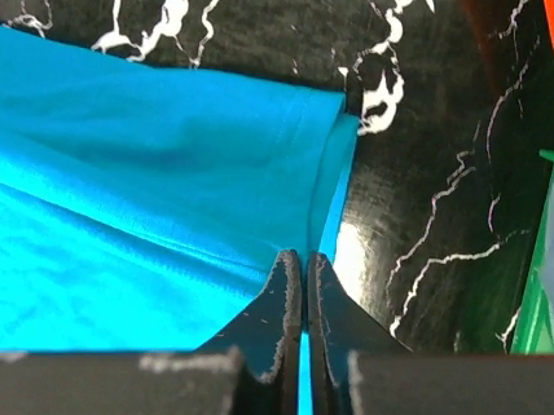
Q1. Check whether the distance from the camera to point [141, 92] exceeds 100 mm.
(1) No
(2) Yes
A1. 2

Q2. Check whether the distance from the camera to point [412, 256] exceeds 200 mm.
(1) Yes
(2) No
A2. 1

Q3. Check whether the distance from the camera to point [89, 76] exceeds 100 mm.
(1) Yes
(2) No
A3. 1

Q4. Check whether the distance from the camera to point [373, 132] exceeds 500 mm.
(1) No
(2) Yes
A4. 1

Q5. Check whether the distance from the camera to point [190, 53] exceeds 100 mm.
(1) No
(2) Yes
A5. 2

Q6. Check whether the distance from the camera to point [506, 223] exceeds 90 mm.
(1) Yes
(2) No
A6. 1

